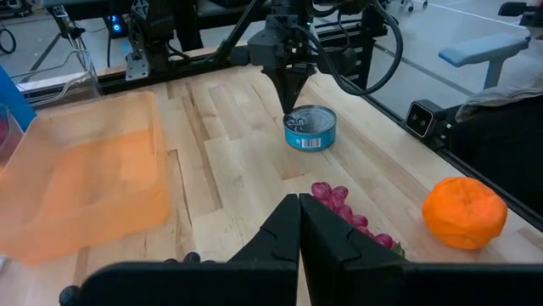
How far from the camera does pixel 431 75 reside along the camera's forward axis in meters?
2.45

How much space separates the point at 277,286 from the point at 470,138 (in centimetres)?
46.2

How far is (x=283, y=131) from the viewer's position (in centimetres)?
47.7

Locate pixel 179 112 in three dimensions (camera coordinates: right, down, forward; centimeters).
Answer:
(-18.9, -8.6, 54.8)

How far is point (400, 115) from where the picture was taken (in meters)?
0.49

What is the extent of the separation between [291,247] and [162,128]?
0.50 m

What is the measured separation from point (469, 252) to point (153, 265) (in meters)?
0.35

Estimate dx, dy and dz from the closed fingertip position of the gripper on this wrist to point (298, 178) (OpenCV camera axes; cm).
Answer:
(2.4, 1.3, 27.9)

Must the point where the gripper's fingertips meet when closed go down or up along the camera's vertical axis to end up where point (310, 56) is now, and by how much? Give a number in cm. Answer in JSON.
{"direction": "up", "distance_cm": 15.8}

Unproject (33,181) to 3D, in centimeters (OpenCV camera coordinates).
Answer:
(-33.9, 3.6, 38.2)

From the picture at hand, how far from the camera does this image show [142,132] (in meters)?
0.50

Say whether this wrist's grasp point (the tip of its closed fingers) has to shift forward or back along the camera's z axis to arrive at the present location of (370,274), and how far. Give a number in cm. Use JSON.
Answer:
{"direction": "back", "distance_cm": 6.3}

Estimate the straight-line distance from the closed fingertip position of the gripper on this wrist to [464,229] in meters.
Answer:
0.24

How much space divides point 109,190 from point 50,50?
4331 mm

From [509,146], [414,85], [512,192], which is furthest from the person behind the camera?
[414,85]

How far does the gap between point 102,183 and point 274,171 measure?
25.9 cm

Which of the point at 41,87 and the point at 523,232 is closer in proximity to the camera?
the point at 523,232

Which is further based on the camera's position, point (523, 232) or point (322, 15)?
point (322, 15)

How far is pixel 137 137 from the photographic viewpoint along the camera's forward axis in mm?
490

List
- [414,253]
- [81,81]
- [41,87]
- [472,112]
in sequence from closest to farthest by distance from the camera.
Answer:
[414,253], [472,112], [81,81], [41,87]

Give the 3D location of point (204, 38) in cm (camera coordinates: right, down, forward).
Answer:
(-24.7, -41.8, 97.8)

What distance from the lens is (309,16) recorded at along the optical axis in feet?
1.25

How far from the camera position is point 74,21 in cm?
91.5

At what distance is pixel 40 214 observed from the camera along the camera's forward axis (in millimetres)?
366

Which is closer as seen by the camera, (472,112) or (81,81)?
(472,112)

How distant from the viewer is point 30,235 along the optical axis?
280mm

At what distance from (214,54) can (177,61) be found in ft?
0.30
